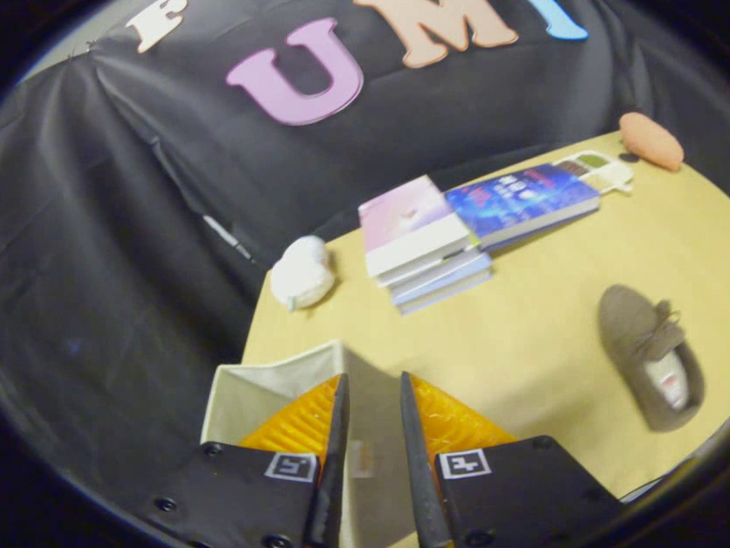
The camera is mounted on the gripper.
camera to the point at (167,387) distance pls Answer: 49.0 centimetres
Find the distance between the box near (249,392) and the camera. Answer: 31.1 centimetres
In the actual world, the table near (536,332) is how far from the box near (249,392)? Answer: 38.0 centimetres
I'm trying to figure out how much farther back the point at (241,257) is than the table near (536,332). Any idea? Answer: 51.5 centimetres
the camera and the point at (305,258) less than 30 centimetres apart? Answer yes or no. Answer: No
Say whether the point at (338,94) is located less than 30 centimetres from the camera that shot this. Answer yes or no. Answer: No
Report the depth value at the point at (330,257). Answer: 69.5 centimetres
